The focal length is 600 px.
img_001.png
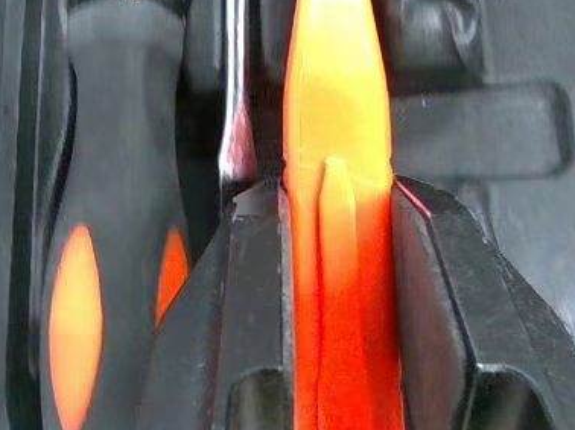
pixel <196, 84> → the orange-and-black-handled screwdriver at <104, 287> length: 4.0 cm
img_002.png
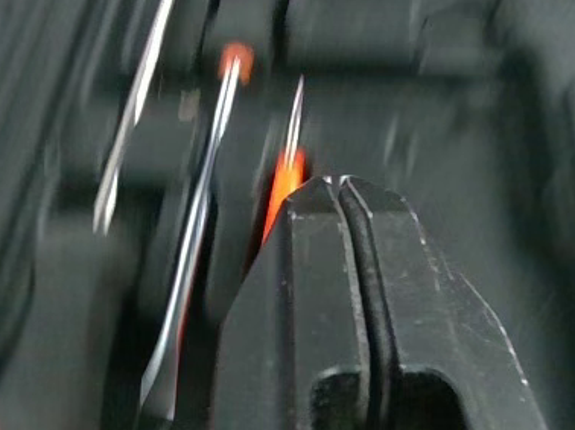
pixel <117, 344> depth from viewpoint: 11.1 cm
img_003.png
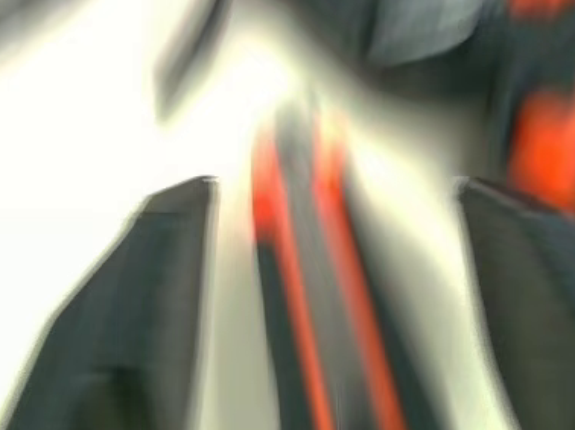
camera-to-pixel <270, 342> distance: 13.5 cm
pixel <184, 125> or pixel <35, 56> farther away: pixel <35, 56>
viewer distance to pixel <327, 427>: 11.5 cm
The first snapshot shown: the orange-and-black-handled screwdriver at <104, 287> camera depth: 9.8 cm
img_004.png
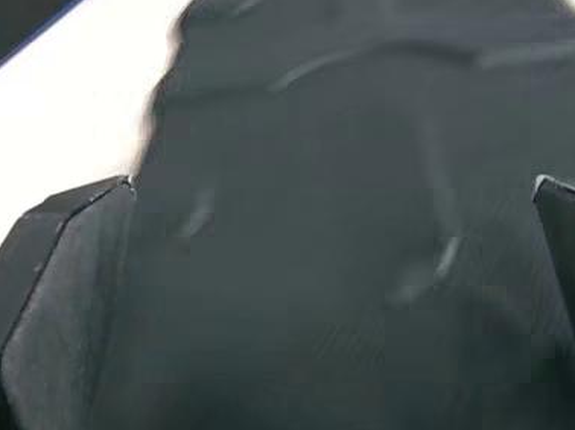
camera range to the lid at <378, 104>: 15.7 cm
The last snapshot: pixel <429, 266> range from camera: 11.2 cm
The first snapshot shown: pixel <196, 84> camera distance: 11.0 cm
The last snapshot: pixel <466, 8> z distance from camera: 18.4 cm
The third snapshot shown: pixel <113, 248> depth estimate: 7.7 cm
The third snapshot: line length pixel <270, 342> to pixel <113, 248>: 6.5 cm
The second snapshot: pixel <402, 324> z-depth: 6.1 cm
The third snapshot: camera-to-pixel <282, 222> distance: 15.4 cm
